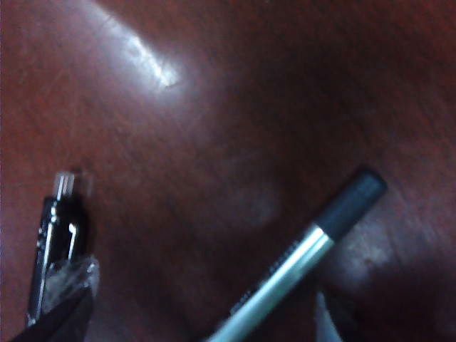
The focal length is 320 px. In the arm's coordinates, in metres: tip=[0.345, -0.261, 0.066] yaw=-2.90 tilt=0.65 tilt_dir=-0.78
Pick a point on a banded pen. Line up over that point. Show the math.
Banded pen: at (299, 263)
Where the gripper would land: (224, 285)
Offset right in the picture: about 0.027 m
Offset up in the picture: about 0.012 m
Picture right, in the arm's axes = (cos(yaw), sin(yaw)) = (cos(-2.90), sin(-2.90)) = (-0.971, -0.239)
Picture up, in the arm's axes = (-sin(yaw), cos(yaw)) = (0.239, -0.971)
Move = offset right * picture right + offset up * picture up = 0.027 * (-0.971, -0.239) + 0.012 * (0.239, -0.971) = (-0.023, -0.018) m
Target = tip + move = (0.345, -0.261) + (-0.023, -0.018) = (0.322, -0.279) m
Length of the move = sqrt((-0.023)^2 + (-0.018)^2) = 0.029 m
Lined up already (within 0.02 m)? 0.029 >= 0.02, so no
